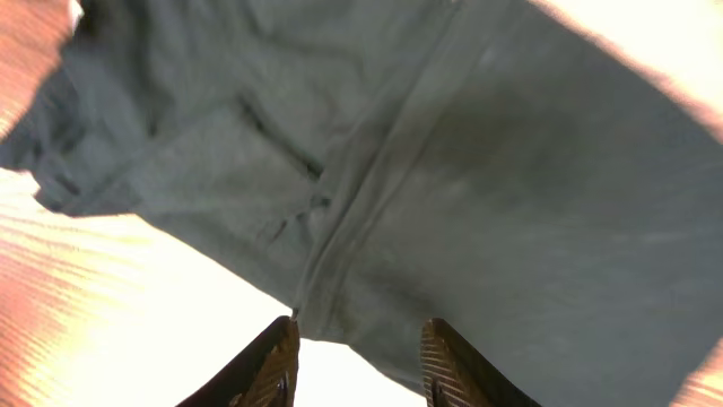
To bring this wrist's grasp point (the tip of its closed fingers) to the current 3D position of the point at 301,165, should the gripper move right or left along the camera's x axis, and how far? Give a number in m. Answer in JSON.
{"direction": "left", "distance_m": 0.034}

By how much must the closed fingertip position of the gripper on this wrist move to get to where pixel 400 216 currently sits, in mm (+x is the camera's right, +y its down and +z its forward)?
(25, -26, 118)

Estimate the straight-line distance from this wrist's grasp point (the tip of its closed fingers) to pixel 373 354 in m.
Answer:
0.145

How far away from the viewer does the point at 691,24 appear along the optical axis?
0.566 feet

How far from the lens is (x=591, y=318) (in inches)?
7.79

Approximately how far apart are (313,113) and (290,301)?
11.8 cm

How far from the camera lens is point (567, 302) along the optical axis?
199 millimetres

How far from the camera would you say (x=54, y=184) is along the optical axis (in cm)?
23.0

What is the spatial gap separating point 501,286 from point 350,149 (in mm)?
115

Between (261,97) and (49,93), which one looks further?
(49,93)

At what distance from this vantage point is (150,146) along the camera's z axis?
0.203 metres

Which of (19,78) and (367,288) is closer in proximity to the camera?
(367,288)

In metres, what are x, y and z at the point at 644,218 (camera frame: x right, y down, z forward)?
(0.147, 0.009, 0.186)

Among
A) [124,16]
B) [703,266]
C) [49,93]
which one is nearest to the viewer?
[703,266]

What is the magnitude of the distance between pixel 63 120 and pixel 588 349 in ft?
1.160

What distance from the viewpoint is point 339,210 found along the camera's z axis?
22.0 centimetres

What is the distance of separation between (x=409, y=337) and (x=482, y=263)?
0.063 metres

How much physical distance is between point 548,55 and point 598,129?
0.149 feet

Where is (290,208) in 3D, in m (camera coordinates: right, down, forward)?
(-0.041, 0.004, 0.225)

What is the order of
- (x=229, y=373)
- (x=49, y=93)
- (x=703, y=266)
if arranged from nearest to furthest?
1. (x=229, y=373)
2. (x=703, y=266)
3. (x=49, y=93)

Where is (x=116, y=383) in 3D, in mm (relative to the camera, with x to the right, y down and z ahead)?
(-181, 137, 273)

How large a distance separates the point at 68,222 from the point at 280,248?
166 millimetres

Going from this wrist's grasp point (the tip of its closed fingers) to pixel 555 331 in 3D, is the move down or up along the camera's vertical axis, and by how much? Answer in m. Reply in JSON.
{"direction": "down", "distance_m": 0.037}

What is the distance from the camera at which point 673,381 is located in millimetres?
193

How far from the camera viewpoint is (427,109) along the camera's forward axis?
0.202 metres

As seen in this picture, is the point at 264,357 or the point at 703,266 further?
the point at 703,266

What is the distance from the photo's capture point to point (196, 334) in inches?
9.93
